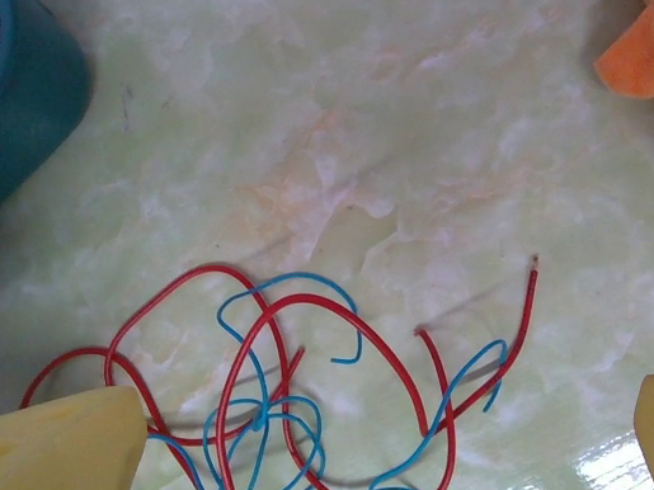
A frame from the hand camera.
To get the teal bin near (29, 79) centred in the shot as soon as possible, should the camera turn right or left?
Answer: left
If you covered the half of the photo that doesn't show the part of the teal bin near (29, 79), which half would stay visible, right or left?
Answer: left
